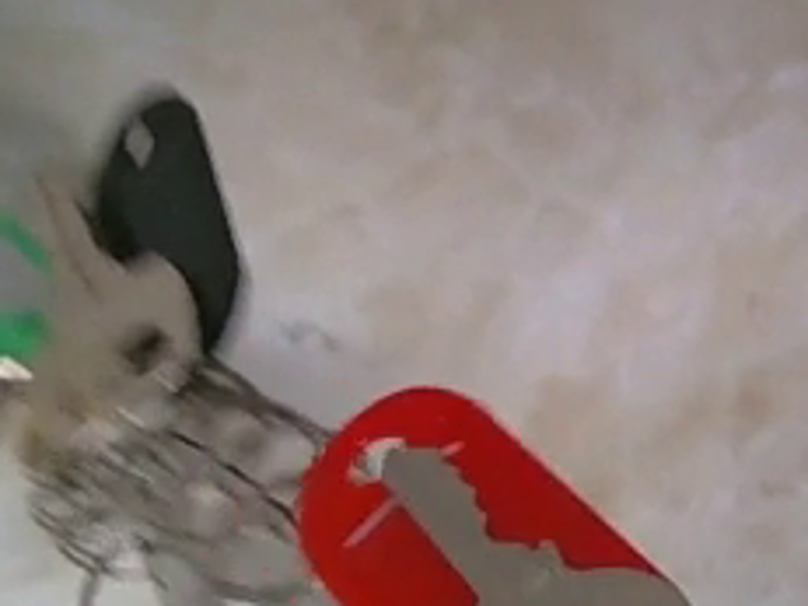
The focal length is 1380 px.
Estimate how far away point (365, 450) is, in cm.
12.8
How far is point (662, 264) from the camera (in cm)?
36.7
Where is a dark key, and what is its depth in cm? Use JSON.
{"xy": [155, 197], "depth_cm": 17.4}
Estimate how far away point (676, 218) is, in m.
0.364
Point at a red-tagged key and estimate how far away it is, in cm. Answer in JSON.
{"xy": [466, 562], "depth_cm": 12.0}
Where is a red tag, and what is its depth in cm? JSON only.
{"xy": [372, 555], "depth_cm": 12.4}
